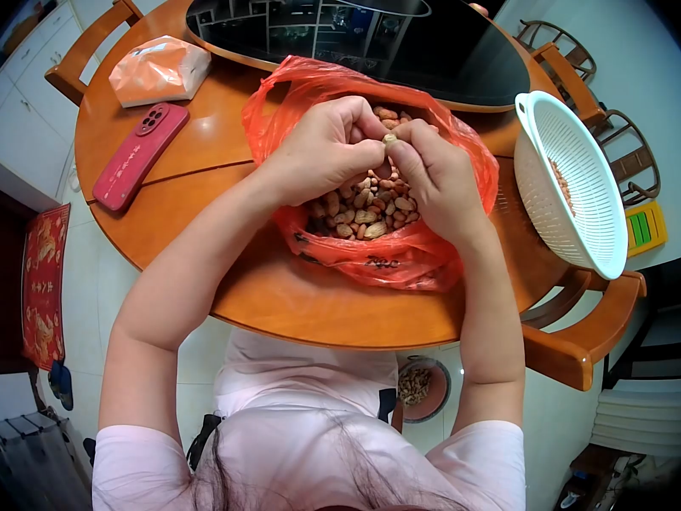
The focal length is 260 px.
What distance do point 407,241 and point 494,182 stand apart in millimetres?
129

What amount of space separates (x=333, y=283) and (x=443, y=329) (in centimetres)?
13.7

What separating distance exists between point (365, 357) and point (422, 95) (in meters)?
0.474

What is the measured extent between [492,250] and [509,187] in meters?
0.212

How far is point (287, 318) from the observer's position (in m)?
0.253

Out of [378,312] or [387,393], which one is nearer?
[378,312]

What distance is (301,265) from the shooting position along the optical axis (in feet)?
0.866

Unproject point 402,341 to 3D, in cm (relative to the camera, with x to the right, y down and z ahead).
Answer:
(6.8, 9.3, 26.7)

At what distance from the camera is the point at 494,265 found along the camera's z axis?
21.6 centimetres

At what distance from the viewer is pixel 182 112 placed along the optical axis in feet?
0.860

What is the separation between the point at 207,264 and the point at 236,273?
6.7 centimetres

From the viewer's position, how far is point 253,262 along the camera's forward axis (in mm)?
255

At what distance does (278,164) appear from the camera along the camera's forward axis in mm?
176

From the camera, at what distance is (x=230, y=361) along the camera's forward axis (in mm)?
437

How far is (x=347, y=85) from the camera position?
248 mm

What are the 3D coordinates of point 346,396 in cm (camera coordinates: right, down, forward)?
(1.2, 26.8, 44.7)

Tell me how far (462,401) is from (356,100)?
1.154 ft

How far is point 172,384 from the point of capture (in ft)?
0.686

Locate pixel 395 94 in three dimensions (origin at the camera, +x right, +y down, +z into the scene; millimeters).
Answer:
(61, -176, 242)
